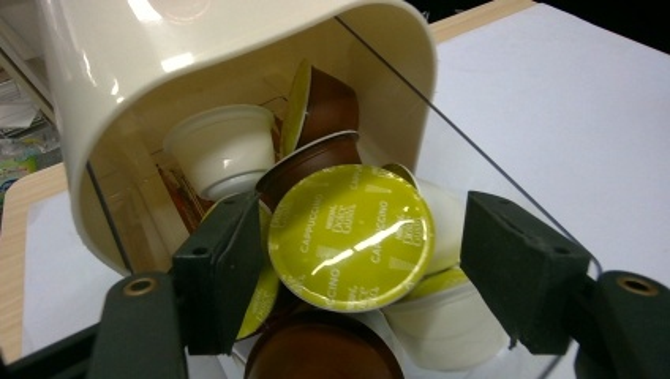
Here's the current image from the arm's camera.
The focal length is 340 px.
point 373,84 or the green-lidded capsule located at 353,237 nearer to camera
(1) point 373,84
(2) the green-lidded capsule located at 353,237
(2) the green-lidded capsule located at 353,237

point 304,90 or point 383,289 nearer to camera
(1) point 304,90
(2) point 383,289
(2) point 383,289

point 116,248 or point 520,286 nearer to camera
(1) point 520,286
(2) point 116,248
(1) point 520,286

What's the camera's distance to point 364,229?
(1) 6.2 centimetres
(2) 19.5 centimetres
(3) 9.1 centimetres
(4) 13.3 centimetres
(3) 9.1 centimetres

